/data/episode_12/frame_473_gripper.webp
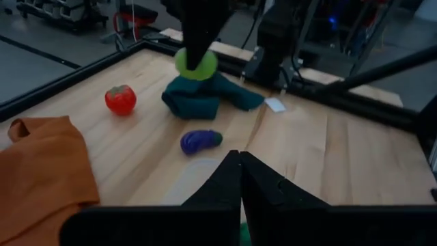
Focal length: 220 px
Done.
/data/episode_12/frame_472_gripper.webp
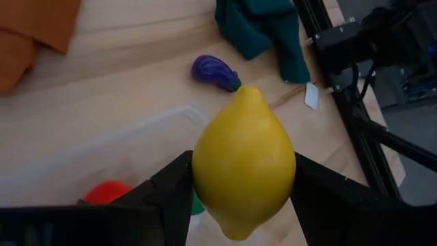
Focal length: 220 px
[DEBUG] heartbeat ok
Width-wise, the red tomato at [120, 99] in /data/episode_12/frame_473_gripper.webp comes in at 0.054 m.
